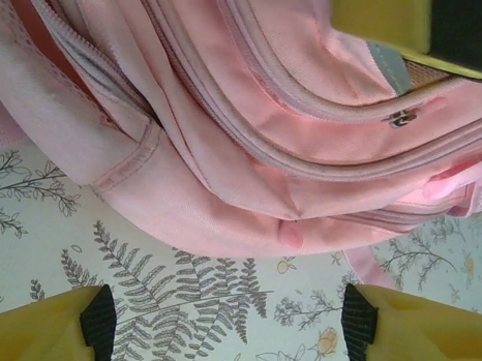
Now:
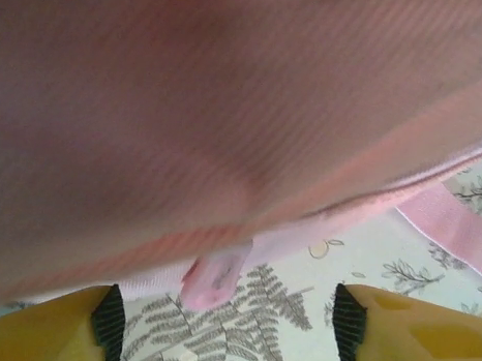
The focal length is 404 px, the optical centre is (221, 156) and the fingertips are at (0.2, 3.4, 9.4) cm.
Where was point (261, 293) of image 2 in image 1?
[245, 284]
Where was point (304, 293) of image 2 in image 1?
[268, 293]
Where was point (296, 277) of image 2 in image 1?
[266, 281]
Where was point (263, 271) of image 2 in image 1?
[250, 270]
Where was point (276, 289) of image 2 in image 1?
[254, 285]
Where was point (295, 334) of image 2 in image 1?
[256, 318]
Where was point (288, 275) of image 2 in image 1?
[263, 277]
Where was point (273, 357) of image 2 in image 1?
[241, 330]
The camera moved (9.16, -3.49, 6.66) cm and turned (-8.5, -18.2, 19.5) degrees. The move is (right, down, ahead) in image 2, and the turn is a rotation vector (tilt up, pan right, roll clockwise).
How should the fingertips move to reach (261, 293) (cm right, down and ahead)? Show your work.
Match in image 1: (245, 284)
Lens distortion: small
With the camera's turn undone = (245, 284) rotated by (8.5, 18.2, -19.5) degrees = (410, 191)
Parallax in x = 410 - 261 = 149 px
Pixels from centre = 410 - 221 = 189 px
Depth = (focal length * move right - pixels from centre * move ahead) / parallax = (404 * 9.16 - 189 * 6.66) / 149 = (3700.64 - 1258.74) / 149 = 2441.9 / 149 = 16.4 cm
Right of the camera = (x - centre x) * depth / focal length = (261 - 221) * 16.4 / 404 = 1.6 cm
Down from the camera = (y - centre y) * depth / focal length = (293 - 156) * 16.4 / 404 = 5.6 cm
From the fingertips = (right, down, depth) - fingertips = (1.6, 5.6, 16.4) - (0.2, 3.4, 9.4) = (1.4, 2.2, 7.0) cm
Would closing now pinch that exact spot? no
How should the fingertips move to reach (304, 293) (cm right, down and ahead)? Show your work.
Match in image 1: (268, 293)
Lens distortion: small
With the camera's turn undone = (268, 293) rotated by (8.5, 18.2, -19.5) degrees = (439, 193)
Parallax in x = 439 - 304 = 135 px
Pixels from centre = 439 - 221 = 218 px
Depth = (focal length * move right - pixels from centre * move ahead) / parallax = (404 * 9.16 - 218 * 6.66) / 135 = (3700.64 - 1451.88) / 135 = 2248.76 / 135 = 16.7 cm
Right of the camera = (x - centre x) * depth / focal length = (304 - 221) * 16.7 / 404 = 3.4 cm
Down from the camera = (y - centre y) * depth / focal length = (293 - 156) * 16.7 / 404 = 5.7 cm
From the fingertips = (right, down, depth) - fingertips = (3.4, 5.7, 16.7) - (0.2, 3.4, 9.4) = (3.2, 2.3, 7.3) cm
Would closing now pinch that exact spot? no
